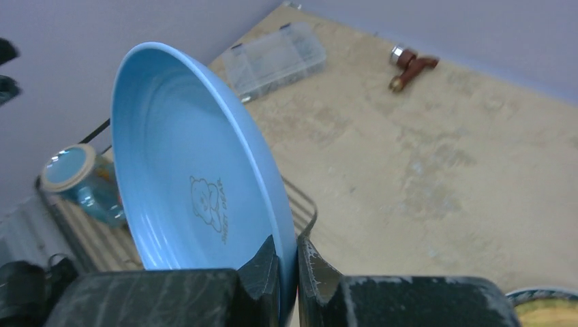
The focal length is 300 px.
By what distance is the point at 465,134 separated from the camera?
1.596 ft

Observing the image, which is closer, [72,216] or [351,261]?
[351,261]

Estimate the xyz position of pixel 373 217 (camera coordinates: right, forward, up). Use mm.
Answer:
(120, 448, -76)

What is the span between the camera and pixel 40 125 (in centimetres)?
55.1

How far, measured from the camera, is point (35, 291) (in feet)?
1.226

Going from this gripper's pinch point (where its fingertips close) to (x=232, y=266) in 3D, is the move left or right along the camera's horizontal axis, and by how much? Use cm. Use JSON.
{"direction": "left", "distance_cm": 3.6}

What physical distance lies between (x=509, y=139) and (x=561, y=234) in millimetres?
154

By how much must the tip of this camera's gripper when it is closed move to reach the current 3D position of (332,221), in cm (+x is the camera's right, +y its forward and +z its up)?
(6.1, 31.2, -4.8)

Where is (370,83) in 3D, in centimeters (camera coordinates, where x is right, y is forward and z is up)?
(15.1, 58.3, 16.6)

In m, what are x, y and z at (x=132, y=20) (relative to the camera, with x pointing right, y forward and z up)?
(-0.316, 0.571, 0.286)

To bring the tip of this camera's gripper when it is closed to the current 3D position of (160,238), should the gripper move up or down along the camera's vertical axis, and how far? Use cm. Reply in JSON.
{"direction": "down", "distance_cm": 2.0}

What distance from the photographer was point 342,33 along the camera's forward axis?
67.7cm

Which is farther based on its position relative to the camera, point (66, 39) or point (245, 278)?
point (66, 39)

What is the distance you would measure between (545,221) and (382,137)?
0.840 ft

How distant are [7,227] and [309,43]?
0.713 meters

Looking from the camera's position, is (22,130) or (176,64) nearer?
(176,64)

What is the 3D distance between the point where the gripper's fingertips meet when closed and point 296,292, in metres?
0.035

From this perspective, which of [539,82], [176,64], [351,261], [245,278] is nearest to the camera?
[245,278]

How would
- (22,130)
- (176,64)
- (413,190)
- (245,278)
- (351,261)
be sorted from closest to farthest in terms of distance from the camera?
(245,278) < (176,64) < (351,261) < (413,190) < (22,130)

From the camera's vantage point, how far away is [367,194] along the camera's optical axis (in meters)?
0.469

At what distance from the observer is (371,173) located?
1.595 feet

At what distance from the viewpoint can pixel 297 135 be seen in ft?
1.823

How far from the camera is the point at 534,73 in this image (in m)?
0.490

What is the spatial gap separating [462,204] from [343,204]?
174 mm

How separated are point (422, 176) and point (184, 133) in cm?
39.0

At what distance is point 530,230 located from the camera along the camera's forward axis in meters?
0.395

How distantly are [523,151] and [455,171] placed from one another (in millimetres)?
107
